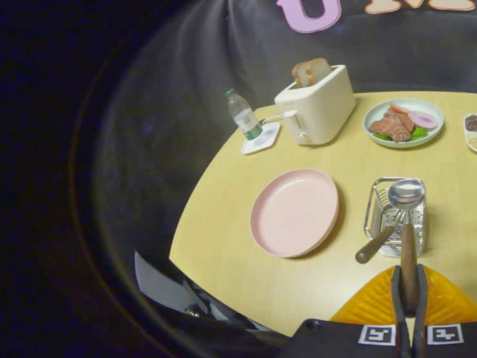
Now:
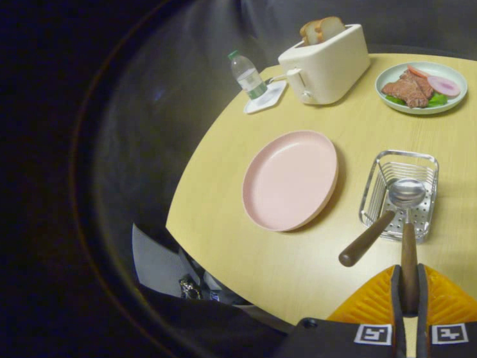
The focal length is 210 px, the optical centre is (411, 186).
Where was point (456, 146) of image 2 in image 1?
[439, 172]
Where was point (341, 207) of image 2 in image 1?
[344, 236]
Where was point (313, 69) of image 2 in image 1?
[307, 110]
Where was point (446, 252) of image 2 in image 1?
[442, 262]
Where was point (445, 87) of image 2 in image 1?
[425, 121]
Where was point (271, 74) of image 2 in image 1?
[265, 115]
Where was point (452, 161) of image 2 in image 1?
[437, 185]
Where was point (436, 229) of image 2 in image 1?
[430, 244]
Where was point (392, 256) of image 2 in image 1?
hidden
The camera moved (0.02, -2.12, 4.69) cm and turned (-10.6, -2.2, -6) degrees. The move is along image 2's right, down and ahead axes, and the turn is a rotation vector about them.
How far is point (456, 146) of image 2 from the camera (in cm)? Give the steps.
Same point in image 1: (439, 172)
Lens distortion: too large to triangulate
Depth by eye ≈ 37.3 cm
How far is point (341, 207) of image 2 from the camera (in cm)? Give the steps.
Same point in image 1: (344, 236)
Lens distortion: too large to triangulate
Depth by eye ≈ 32.7 cm
